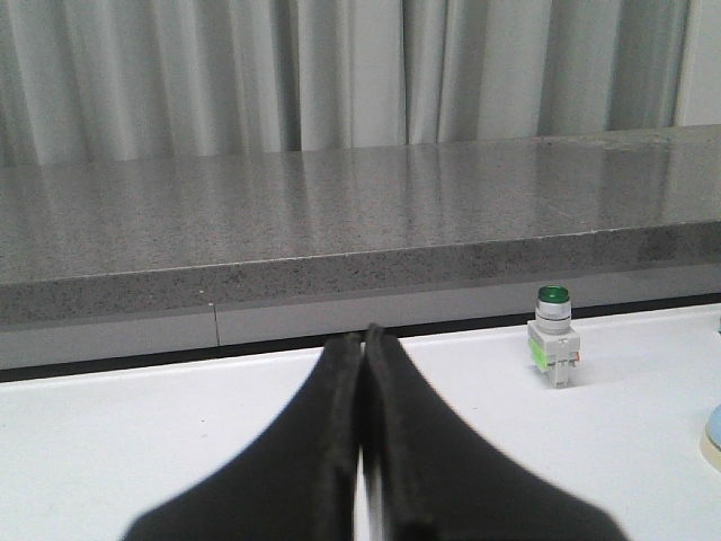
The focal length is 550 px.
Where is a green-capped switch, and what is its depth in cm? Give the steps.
Position in the image: (552, 352)
Opposite edges: (542, 288), (564, 386)
Size in pixels = √((564 - 542)² + (386 - 288)²) = 100 px
Real size ≈ 8.5 cm
Distance from the camera = focal length · real size / size in pixels = 550 · 8.5 / 100 = 46.8 cm
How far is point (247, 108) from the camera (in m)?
1.105
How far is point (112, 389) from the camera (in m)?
0.492
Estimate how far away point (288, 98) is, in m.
1.101
